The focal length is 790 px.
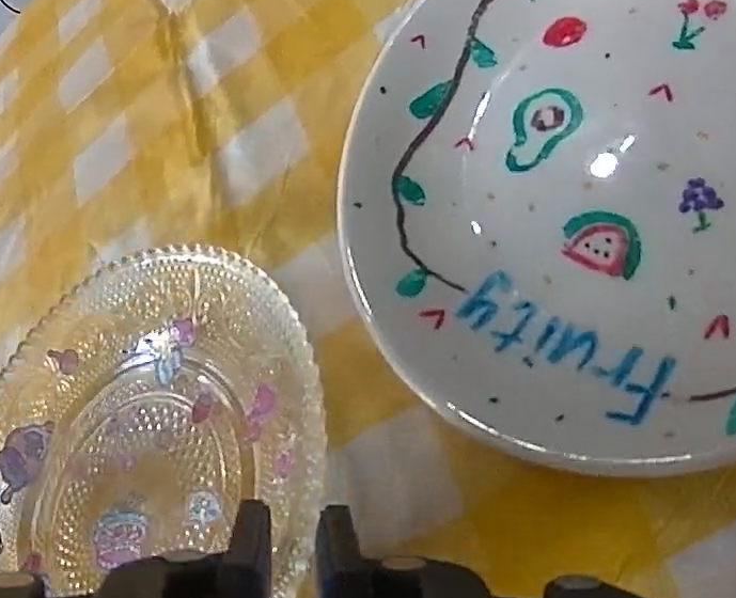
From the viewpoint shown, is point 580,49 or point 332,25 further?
point 332,25

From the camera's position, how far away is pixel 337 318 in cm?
18.8

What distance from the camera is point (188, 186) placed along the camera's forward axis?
0.247 meters

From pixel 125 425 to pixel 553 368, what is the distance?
0.344ft

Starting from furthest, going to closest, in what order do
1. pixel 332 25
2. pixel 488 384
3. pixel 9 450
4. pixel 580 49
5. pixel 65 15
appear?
pixel 65 15 > pixel 332 25 > pixel 9 450 > pixel 580 49 > pixel 488 384

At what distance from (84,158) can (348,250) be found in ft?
0.509

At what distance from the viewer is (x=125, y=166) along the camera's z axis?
273mm

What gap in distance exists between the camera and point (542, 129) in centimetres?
17.6

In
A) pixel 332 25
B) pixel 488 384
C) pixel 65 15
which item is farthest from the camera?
pixel 65 15

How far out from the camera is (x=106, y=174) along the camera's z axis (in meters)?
0.278

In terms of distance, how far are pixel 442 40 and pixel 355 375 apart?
8.8cm

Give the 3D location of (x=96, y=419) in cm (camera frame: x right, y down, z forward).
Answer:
(-6.9, 3.1, 19.6)

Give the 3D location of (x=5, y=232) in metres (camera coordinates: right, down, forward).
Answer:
(-0.149, -0.029, 0.307)

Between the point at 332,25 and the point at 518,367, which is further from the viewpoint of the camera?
the point at 332,25

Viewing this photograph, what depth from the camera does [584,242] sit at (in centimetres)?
16.1

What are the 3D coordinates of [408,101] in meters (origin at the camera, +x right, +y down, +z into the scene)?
(0.011, -0.049, 0.196)

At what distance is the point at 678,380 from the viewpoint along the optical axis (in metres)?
0.138

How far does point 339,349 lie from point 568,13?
0.099 m

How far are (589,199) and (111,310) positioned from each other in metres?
0.123

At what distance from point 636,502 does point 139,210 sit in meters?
0.185

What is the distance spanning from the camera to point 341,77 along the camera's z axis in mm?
228

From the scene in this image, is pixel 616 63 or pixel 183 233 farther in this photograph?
pixel 183 233

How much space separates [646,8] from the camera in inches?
6.79
